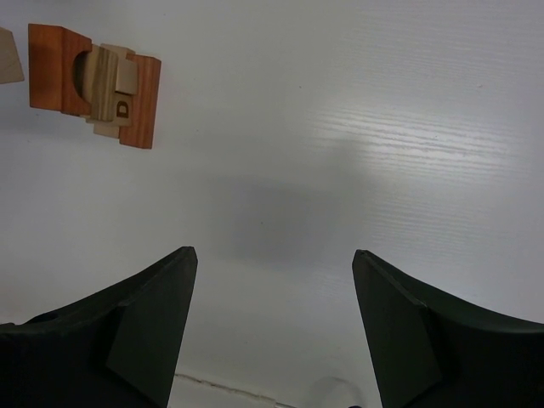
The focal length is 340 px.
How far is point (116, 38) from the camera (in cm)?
33.6
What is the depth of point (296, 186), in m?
0.326
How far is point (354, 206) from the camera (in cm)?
31.8
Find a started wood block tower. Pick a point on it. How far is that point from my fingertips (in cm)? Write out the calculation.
Where the fingertips would meet: pixel (271, 256), depth ≈ 14.9 cm
Started wood block tower: pixel (104, 84), depth ≈ 28.5 cm
Forward = object depth - fingertip depth = 28.5 - 14.9 = 13.6 cm
Right of the fingertips ≈ -14.6 cm
Down from the fingertips ≈ -12.8 cm
Distance = √(forward² + right² + down²) = √(13.6² + (-14.6)² + (-12.8)²) = 23.7 cm
